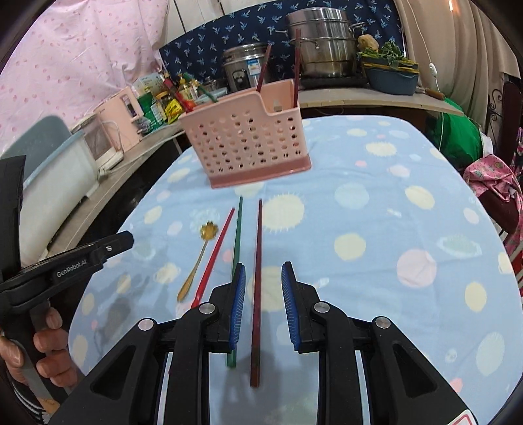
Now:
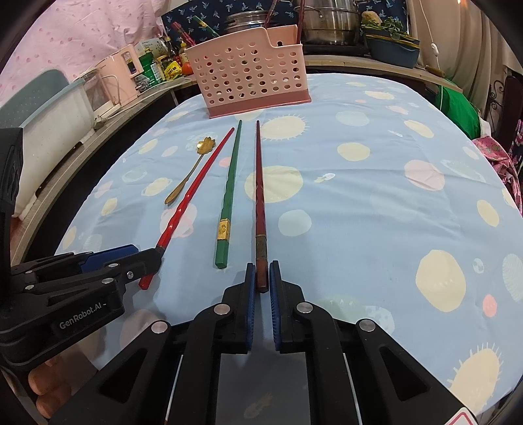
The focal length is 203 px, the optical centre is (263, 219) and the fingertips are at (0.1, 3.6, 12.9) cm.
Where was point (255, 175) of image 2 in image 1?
[256, 278]
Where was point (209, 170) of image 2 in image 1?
[214, 265]
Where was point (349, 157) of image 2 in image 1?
[344, 255]
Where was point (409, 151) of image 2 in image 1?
[405, 238]
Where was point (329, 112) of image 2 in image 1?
[328, 189]
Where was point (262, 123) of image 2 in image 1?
[262, 204]
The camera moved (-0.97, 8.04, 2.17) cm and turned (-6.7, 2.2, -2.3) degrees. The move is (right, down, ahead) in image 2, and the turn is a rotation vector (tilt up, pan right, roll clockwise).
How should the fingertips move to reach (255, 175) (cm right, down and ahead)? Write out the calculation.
Match in image 1: (256, 278)
Lens distortion: small
Corrected for the turn = (256, 278) rotated by (6.7, -2.2, 2.3) degrees = (247, 253)
Shift in y = 253 − 175 = 78 px
Pixels from centre = 253 − 219 = 34 px
Depth = (focal length × move down − pixels from centre × move ahead) / shift = (203 × 8.04 − 34 × 2.17) / 78 = (1632.12 − 73.78) / 78 = 1558.34 / 78 = 20.0 cm
Right of the camera = (x − centre x) × depth / focal length = (255 − 263) × 20.0 / 203 = -0.8 cm
Down from the camera = (y − centre y) × depth / focal length = (175 − 219) × 20.0 / 203 = -4.3 cm
Offset = (right, down, depth) − fingertips = (-0.8, -4.3, 20.0) − (0.1, 3.6, 12.9) = (-0.9, -7.9, 7.1) cm
Is that point where the fingertips would close? no
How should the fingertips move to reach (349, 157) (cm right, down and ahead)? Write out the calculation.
Match in image 1: (344, 255)
Lens distortion: too large to triangulate
Estimated depth ≈ 18.5 cm
Right of the camera ≈ 8.7 cm
Down from the camera ≈ -6.3 cm
Offset = (right, down, depth) − fingertips = (8.7, -6.3, 18.5) − (0.1, 3.6, 12.9) = (8.6, -9.9, 5.6) cm
Is that point where the fingertips would close? no
